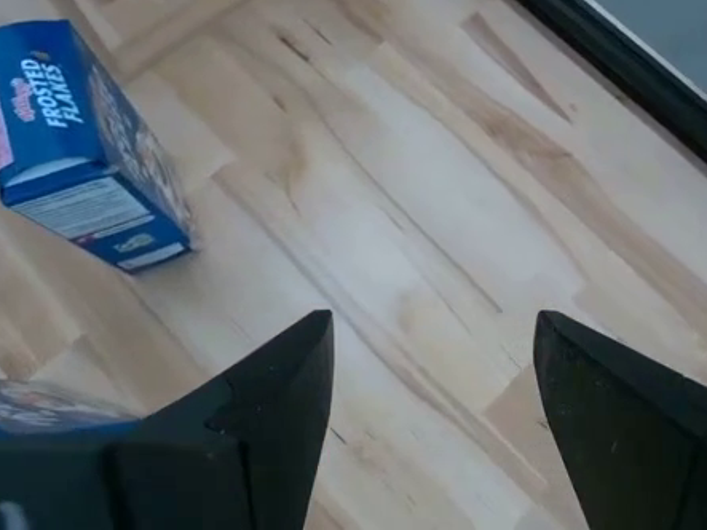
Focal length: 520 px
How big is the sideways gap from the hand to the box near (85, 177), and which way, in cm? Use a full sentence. I need to move sideways to line up with the box near (85, 177), and the move is 12.4 centimeters left.
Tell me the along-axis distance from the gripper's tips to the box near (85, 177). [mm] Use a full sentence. Looking down the gripper's axis, the fingertips are behind the box near (85, 177) by 92 millimeters.
